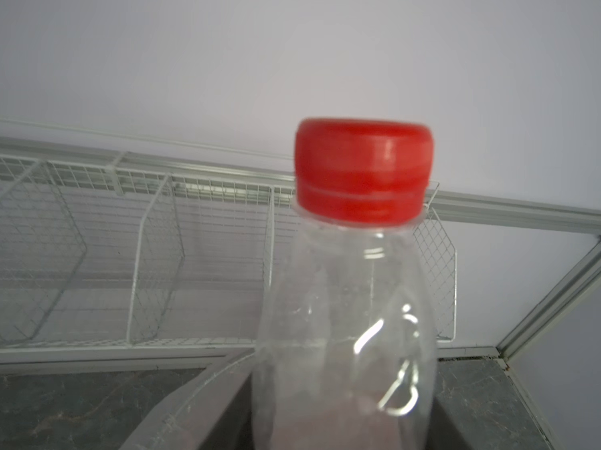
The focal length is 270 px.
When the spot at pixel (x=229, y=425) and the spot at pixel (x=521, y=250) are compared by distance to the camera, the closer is the spot at pixel (x=229, y=425).
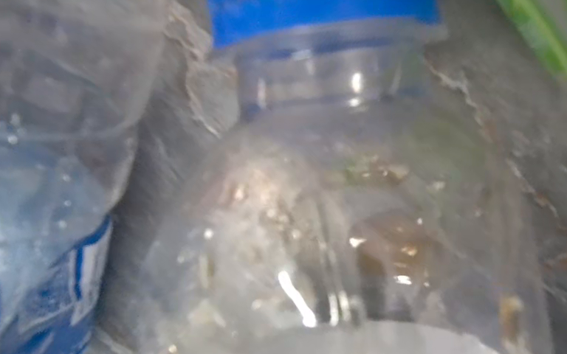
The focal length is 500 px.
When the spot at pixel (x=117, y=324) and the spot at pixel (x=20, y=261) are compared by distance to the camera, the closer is the spot at pixel (x=20, y=261).
